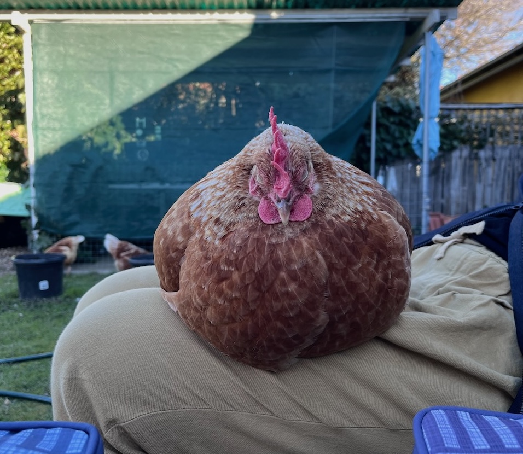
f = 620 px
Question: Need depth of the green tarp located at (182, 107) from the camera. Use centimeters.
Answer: 480.1 centimeters.

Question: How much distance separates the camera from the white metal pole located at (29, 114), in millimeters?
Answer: 4852 millimeters.

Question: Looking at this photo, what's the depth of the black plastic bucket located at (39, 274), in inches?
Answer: 163.0 inches.

